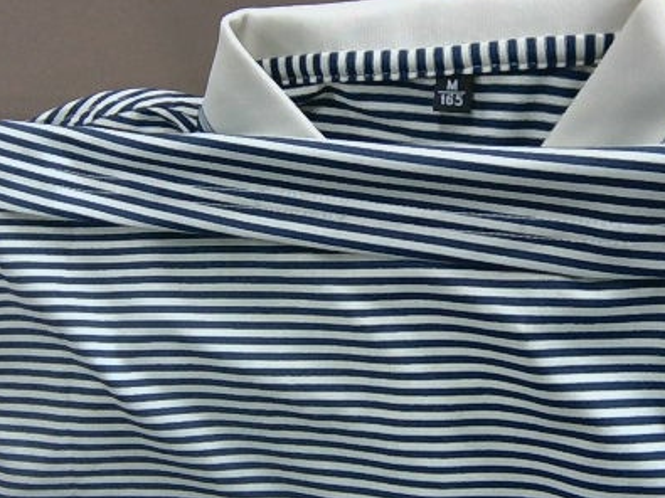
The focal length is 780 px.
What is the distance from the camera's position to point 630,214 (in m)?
0.244

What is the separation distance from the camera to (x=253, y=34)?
0.293 metres

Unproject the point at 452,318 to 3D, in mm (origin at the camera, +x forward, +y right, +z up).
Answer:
(274, 42, -25)

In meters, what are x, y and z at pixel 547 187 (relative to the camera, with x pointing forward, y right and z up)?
(0.251, 0.071, 0.020)

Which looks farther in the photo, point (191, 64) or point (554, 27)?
point (191, 64)

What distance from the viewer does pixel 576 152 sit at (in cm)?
24.6

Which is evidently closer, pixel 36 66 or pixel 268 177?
pixel 268 177

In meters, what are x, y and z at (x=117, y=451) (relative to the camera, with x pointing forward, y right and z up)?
(0.337, -0.089, -0.085)

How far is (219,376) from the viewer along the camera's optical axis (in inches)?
12.29

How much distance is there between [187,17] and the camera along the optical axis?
0.323 metres

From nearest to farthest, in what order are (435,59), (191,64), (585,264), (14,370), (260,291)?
(585,264) → (435,59) → (260,291) → (191,64) → (14,370)

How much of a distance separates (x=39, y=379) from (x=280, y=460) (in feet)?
0.370

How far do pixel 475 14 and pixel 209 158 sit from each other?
0.108m

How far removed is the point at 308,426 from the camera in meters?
0.303

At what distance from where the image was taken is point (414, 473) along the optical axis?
28.9 cm

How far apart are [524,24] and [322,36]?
0.073m

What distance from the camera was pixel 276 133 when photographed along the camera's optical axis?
29.2 centimetres

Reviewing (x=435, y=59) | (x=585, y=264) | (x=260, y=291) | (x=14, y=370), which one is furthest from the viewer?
(x=14, y=370)

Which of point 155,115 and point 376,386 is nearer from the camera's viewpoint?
point 376,386

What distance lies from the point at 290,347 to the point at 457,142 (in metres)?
0.100

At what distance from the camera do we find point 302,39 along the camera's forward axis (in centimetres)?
28.7

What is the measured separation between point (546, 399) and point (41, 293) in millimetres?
207

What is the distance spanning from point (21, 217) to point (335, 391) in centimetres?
14.8
